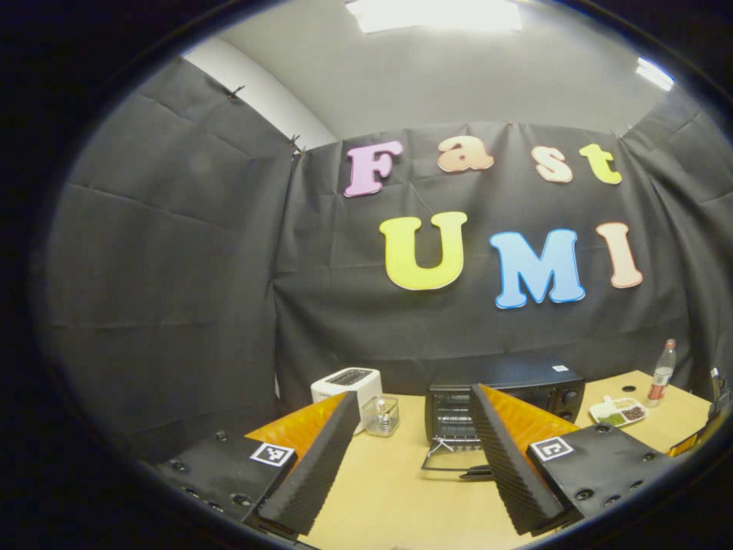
farther target (the surface at column 523, row 231, the surface at column 271, row 295) = the surface at column 271, row 295
depth reading for the surface at column 219, row 344 = 0.757 m
farther from lens, the surface at column 322, row 308 or the surface at column 346, row 164 = the surface at column 346, row 164
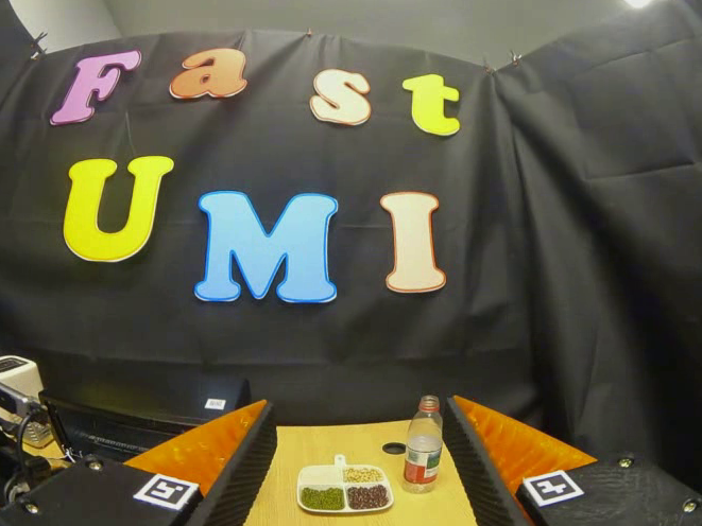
farther target (the surface at column 249, row 326, the surface at column 314, row 478) = the surface at column 249, row 326
depth reading for the surface at column 88, row 178 = 0.699 m
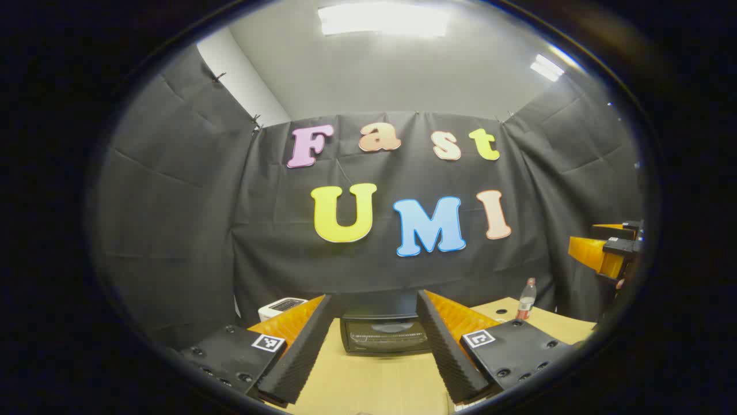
farther target (the surface at column 350, row 85, the surface at column 452, row 229) = the surface at column 350, row 85
depth reading for the surface at column 409, row 289 = 0.825 m
